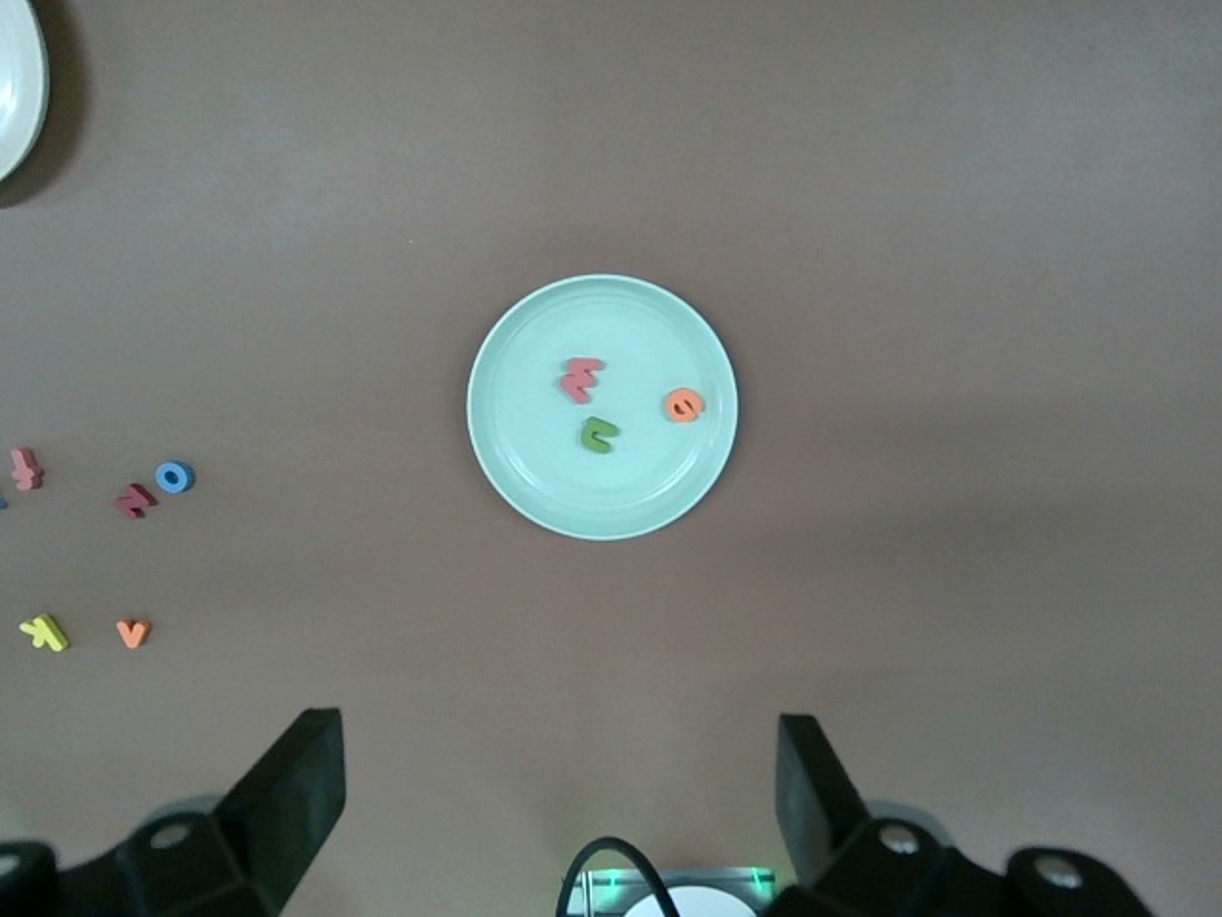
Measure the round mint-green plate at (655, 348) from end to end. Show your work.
True size ≈ 19.7 cm
Endpoints: (468, 407), (736, 407)
Size in pixels = 736 − 468 = 268 px
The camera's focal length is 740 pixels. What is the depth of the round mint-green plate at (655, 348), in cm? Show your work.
Distance from the camera = focal length × true size / size in pixels = 740 × 19.7 / 268 = 54.4 cm
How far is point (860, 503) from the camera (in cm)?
58.6
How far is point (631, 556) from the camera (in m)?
0.602
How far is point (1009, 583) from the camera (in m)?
0.602
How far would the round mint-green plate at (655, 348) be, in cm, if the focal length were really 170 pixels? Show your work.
Distance from the camera = focal length × true size / size in pixels = 170 × 19.7 / 268 = 12.5 cm
